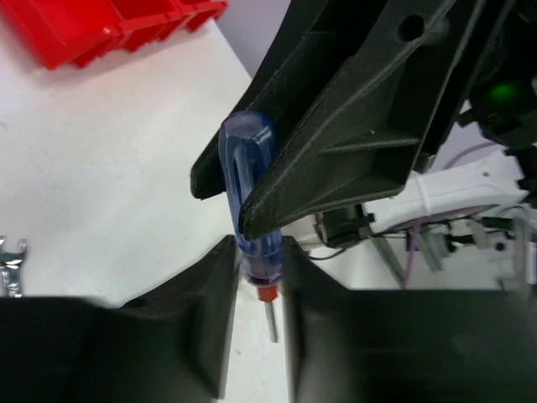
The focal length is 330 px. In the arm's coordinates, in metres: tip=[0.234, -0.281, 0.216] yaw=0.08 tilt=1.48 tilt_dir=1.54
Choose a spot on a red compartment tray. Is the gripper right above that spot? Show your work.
Red compartment tray: pixel (42, 23)
Going straight down, the gripper lands at: (258, 242)
Gap right in the image: about -0.103 m
Gap up in the image: about 0.235 m
Image right, in the arm's axes = (cos(yaw), sin(yaw)) = (cos(0.08), sin(0.08)) = (0.997, 0.080)
Image up, in the arm's axes = (-sin(yaw), cos(yaw)) = (-0.080, 0.997)
Move = gap right * image right + gap up * image up = -0.103 * (0.997, 0.080) + 0.235 * (-0.080, 0.997) = (-0.121, 0.226) m
Target = tip + move = (0.234, -0.281) + (-0.121, 0.226) = (0.113, -0.055) m
Length of the move = sqrt((-0.121)^2 + 0.226^2) = 0.256 m
Lined up (within 0.02 m)? 0.256 >= 0.02, so no
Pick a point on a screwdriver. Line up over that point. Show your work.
Screwdriver: pixel (247, 136)
Going straight down, the gripper lands at: (258, 242)
Gap right in the image: about -0.046 m
Gap up in the image: about 0.010 m
Image right, in the arm's axes = (cos(yaw), sin(yaw)) = (cos(0.08), sin(0.08)) = (0.997, 0.080)
Image up, in the arm's axes = (-sin(yaw), cos(yaw)) = (-0.080, 0.997)
Move = gap right * image right + gap up * image up = -0.046 * (0.997, 0.080) + 0.010 * (-0.080, 0.997) = (-0.047, 0.006) m
Target = tip + move = (0.234, -0.281) + (-0.047, 0.006) = (0.187, -0.275) m
Length of the move = sqrt((-0.047)^2 + 0.006^2) = 0.047 m
Lined up before the move (within 0.02 m)? 0.047 >= 0.02, so no
